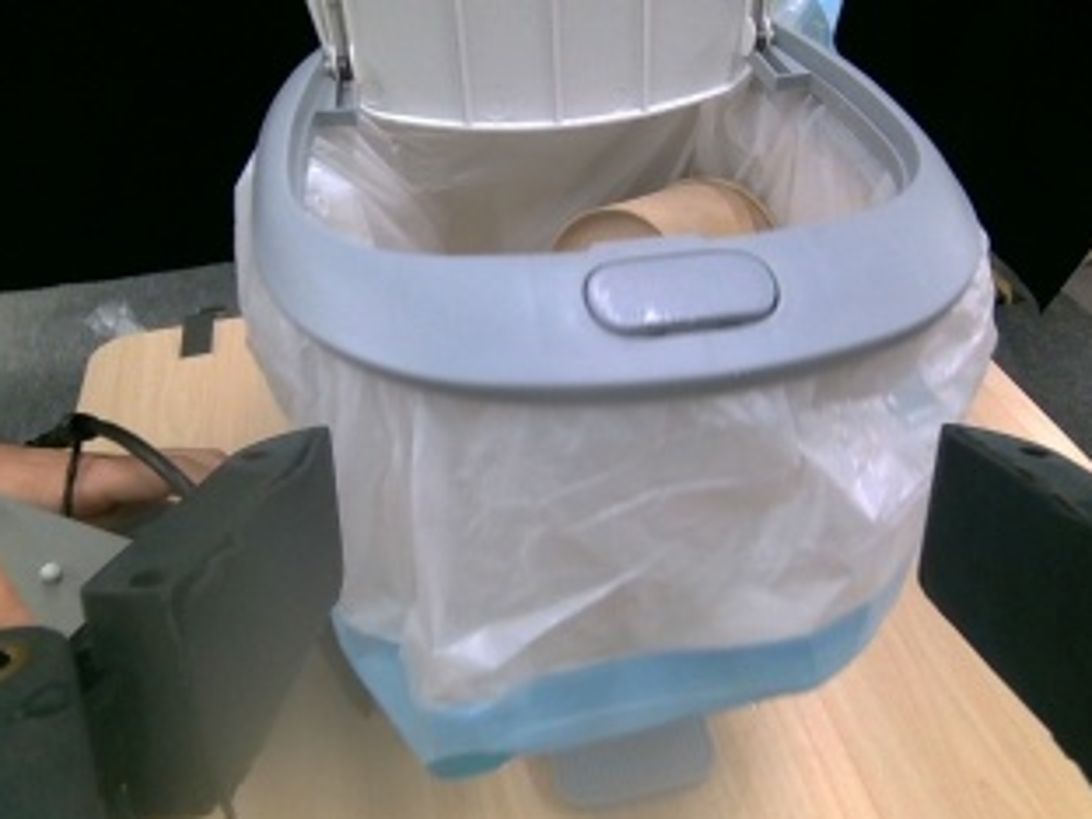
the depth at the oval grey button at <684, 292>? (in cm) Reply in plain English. The depth of the oval grey button at <684, 292> is 15.7 centimeters.
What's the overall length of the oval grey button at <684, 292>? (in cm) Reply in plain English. Measured end to end, the oval grey button at <684, 292> is approximately 4.0 centimeters.
